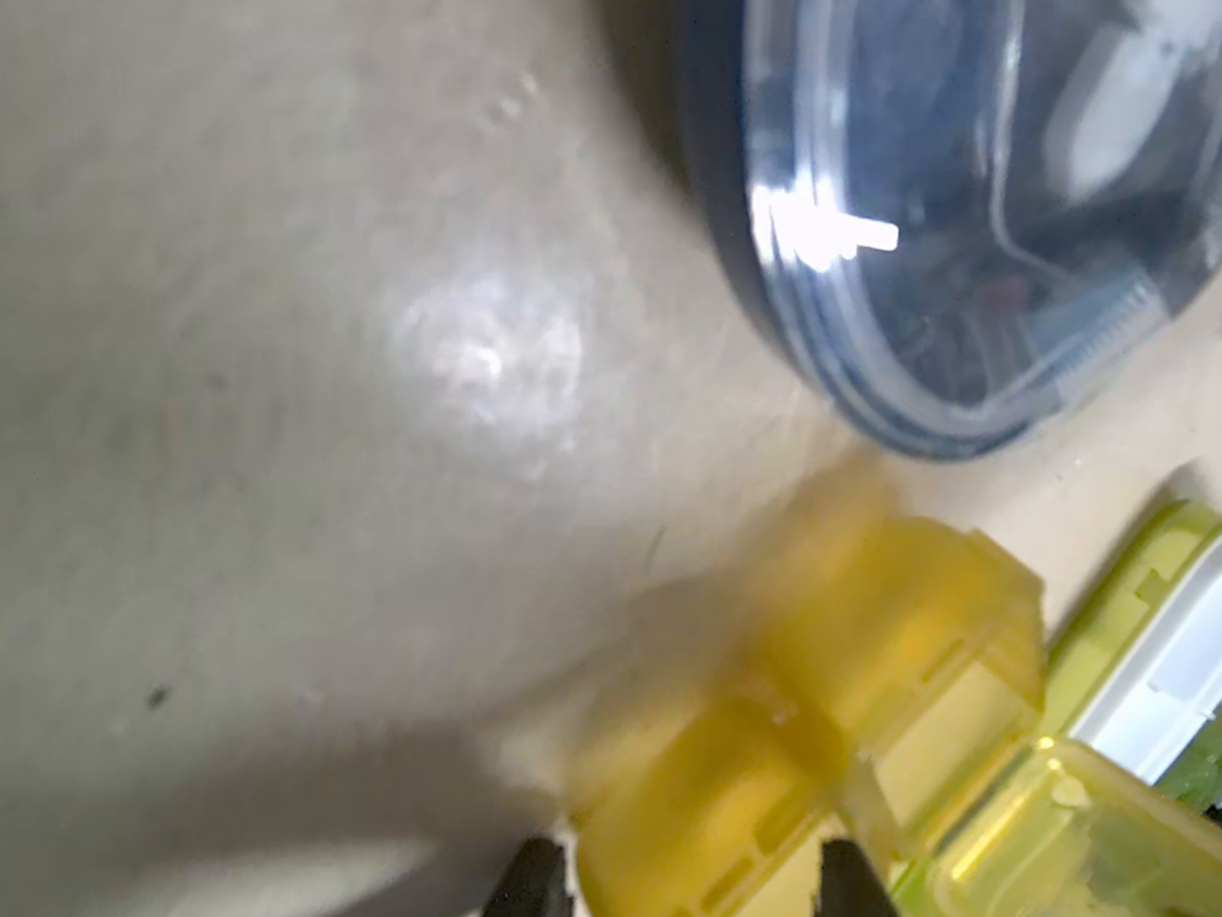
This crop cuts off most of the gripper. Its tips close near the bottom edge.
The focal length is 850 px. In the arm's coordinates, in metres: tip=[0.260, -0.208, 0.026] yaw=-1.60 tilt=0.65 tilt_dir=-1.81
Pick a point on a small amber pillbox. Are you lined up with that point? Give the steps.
Small amber pillbox: at (788, 720)
Spot straight below the gripper: (702, 885)
Offset right in the picture ≈ 0.013 m
Offset up in the picture ≈ 0.015 m
Picture right, in the arm's axes = (cos(yaw), sin(yaw)) = (cos(-1.60), sin(-1.60)) = (-0.029, -1.000)
Picture up, in the arm's axes = (-sin(yaw), cos(yaw)) = (1.000, -0.029)
Move = offset right * picture right + offset up * picture up = 0.013 * (-0.029, -1.000) + 0.015 * (1.000, -0.029) = (0.015, -0.013) m
Goal = tip + move = (0.260, -0.208) + (0.015, -0.013) = (0.275, -0.221) m
Distance to move = sqrt(0.015^2 + (-0.013)^2) = 0.01985 m
Lined up (within 0.02 m)? 0.01985 < 0.02, so yes
